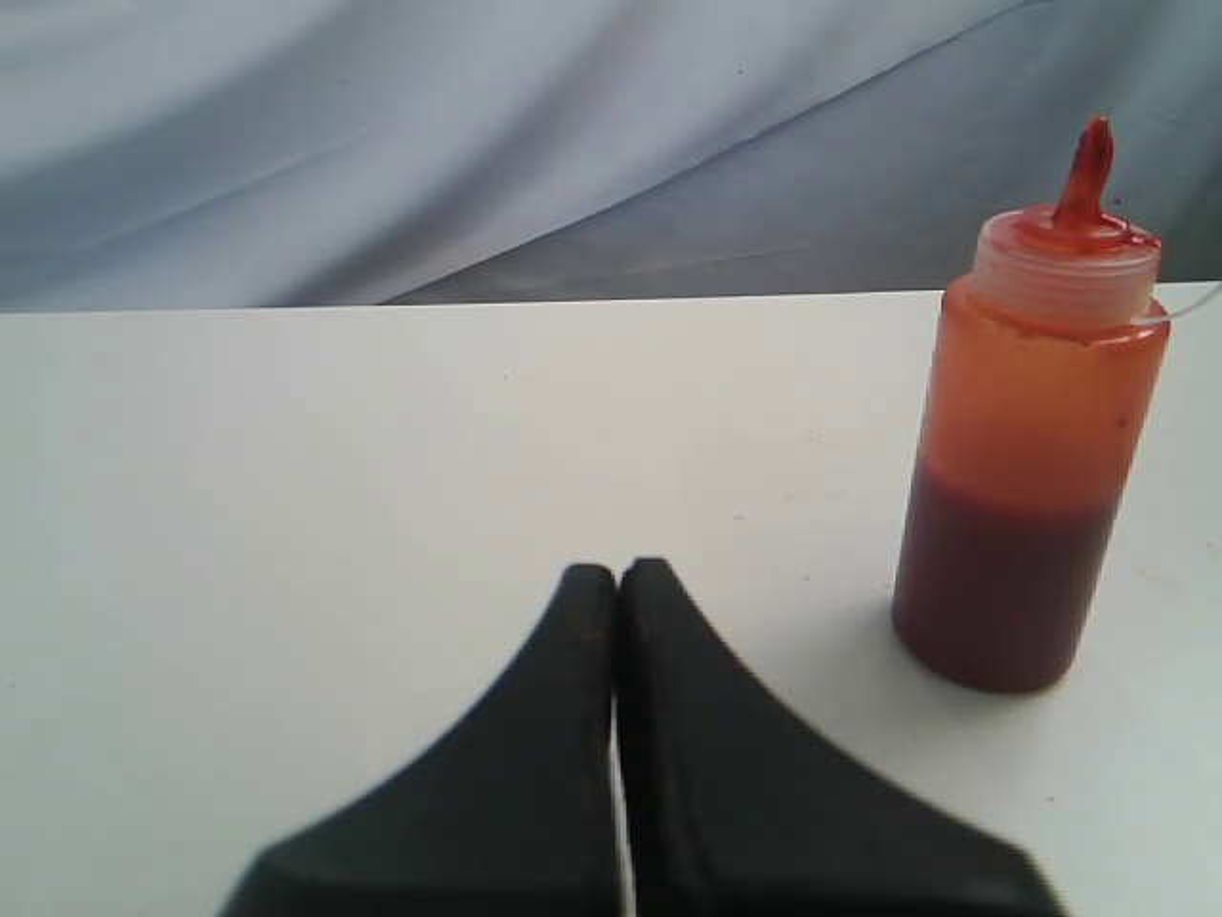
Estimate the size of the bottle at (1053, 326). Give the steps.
Real size ≈ 20.5 cm
Opposite edges: (950, 679), (1110, 133)
Apparent size = √((1110 − 950)² + (679 − 133)²) = 569 px
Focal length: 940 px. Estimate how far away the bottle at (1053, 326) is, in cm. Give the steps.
Depth = focal length × real size ÷ apparent size = 940 × 20.5 ÷ 569 = 33.9 cm
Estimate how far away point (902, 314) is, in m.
0.666
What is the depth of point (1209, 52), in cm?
109.9
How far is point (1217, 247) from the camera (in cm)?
120.9
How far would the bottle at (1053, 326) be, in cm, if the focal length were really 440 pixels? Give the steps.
Depth = focal length × real size ÷ apparent size = 440 × 20.5 ÷ 569 = 15.9 cm
